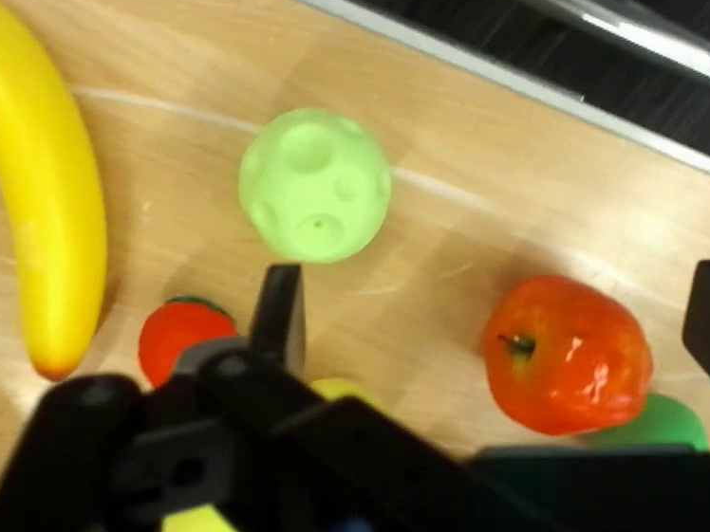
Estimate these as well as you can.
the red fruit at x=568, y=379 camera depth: 31.8cm
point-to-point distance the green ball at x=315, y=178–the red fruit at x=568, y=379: 14.6cm
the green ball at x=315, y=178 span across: 6.6cm
